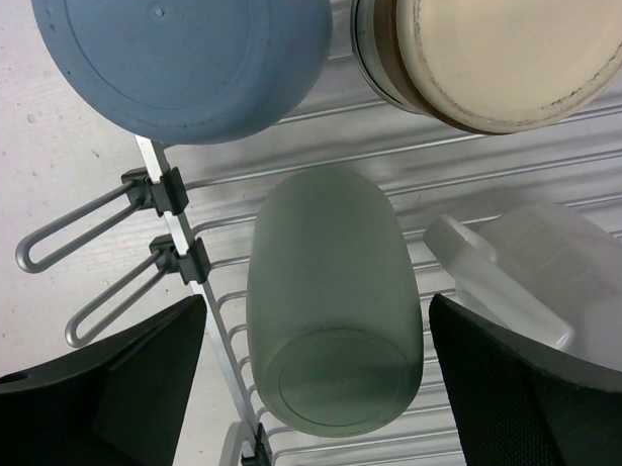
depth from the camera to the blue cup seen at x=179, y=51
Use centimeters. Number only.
8.2
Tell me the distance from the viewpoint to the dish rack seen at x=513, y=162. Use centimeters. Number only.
24.6
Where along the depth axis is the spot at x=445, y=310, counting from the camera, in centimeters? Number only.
12.6
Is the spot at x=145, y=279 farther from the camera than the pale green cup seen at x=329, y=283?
Yes
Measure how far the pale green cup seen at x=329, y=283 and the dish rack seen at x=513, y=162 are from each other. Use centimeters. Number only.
18.2
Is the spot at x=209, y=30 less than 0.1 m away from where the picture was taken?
Yes
